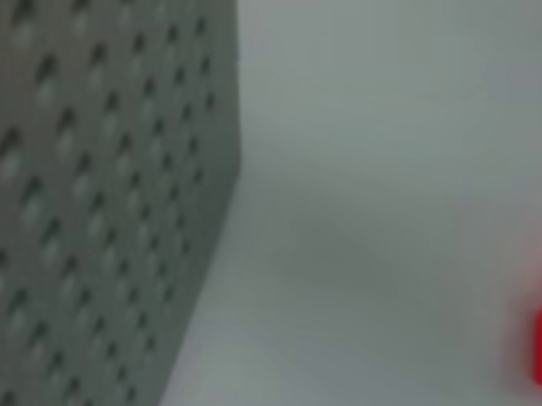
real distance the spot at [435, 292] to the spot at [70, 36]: 13.5 centimetres
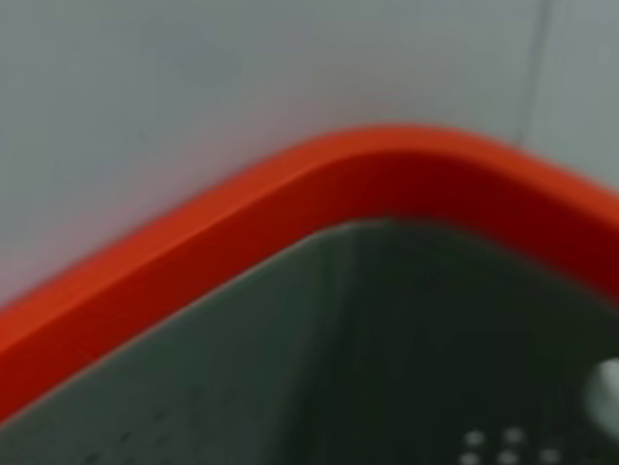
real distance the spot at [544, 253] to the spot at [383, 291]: 4.4 centimetres
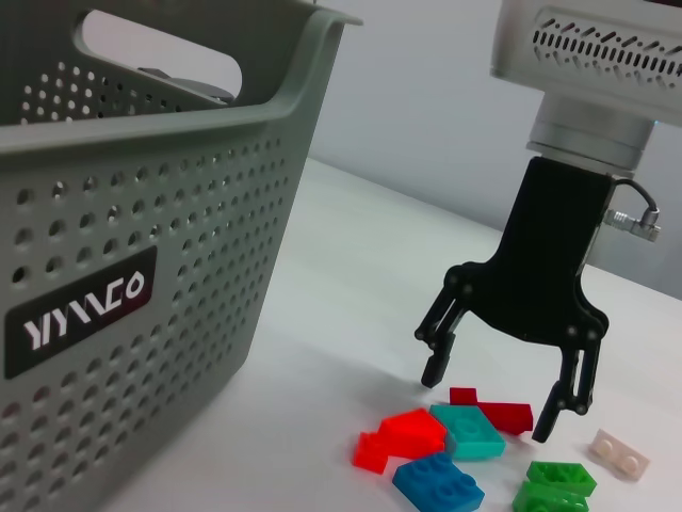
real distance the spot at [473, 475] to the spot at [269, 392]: 11.5 centimetres
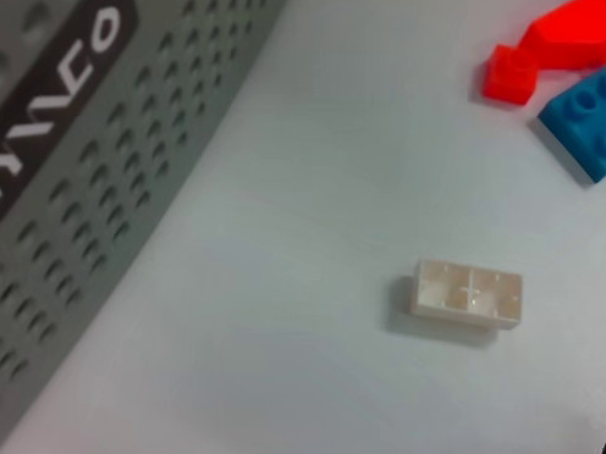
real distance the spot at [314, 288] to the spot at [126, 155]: 8.1 centimetres
